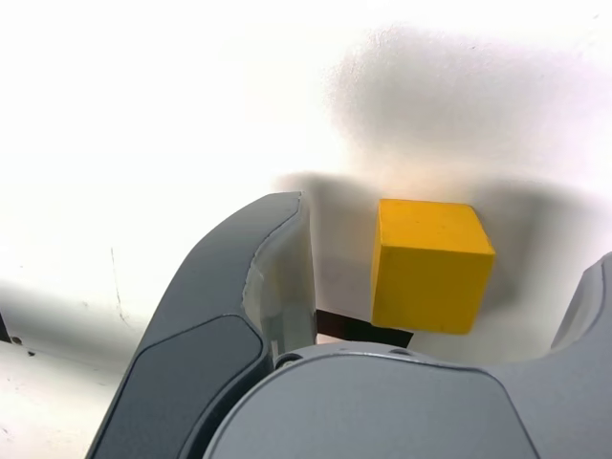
Find the depth of the point at (111,424). Measure in centimeters. Tell me briefly.
=> Approximately 6.0 cm.
What distance separates the point at (490,31) from the point at (135,233) (centimeters)? Tell me briefly.
=> Straight line: 18.9 cm.
how much further is the point at (507,361) than the point at (531,256) from the cam
Measure in centimeters. Tell me briefly.
=> By about 3.4 cm.
Does the gap between the lens and the point at (490,31) exceed 20 cm? Return a boolean.
=> false
Is the point at (390,319) less than 9 cm out from the lens? Return a boolean.
=> false
